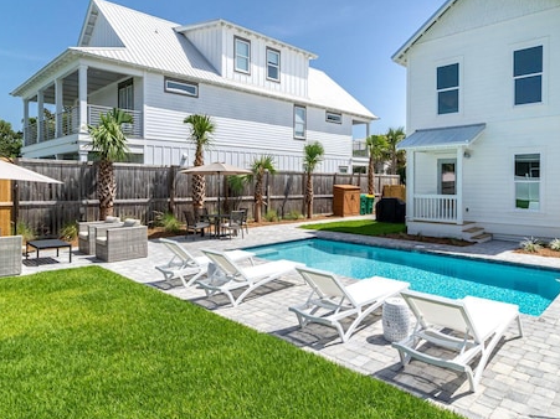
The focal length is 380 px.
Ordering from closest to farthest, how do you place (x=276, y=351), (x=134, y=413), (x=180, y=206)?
(x=134, y=413) < (x=276, y=351) < (x=180, y=206)

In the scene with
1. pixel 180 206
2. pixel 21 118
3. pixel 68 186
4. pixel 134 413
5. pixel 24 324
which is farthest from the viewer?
pixel 21 118

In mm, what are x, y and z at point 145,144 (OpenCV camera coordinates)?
(-6185, -3049, 18264)

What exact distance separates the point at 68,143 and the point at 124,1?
9491 millimetres

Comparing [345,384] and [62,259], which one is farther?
[62,259]

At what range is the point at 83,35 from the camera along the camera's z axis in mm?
22541

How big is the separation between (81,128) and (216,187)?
5898 millimetres

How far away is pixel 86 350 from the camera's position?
4808 mm

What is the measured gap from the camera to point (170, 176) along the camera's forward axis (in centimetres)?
1607

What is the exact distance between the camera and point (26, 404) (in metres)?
3.63

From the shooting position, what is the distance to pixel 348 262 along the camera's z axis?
37.2 ft

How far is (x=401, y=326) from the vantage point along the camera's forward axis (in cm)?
481

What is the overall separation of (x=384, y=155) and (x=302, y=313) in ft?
93.2

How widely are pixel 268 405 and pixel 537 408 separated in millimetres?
2410

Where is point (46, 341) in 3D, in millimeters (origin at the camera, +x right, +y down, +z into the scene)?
(-2933, 1666, 5106)

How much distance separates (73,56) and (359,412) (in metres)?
18.0

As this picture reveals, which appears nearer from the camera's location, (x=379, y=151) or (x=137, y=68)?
(x=137, y=68)

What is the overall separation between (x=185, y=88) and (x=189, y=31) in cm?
474

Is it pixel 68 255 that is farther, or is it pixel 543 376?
pixel 68 255

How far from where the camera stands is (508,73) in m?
12.6

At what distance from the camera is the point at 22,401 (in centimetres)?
369

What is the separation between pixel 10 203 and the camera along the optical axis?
12.6 meters

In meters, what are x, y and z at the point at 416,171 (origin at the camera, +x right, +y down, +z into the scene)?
(5.51, -1.53, 15.05)
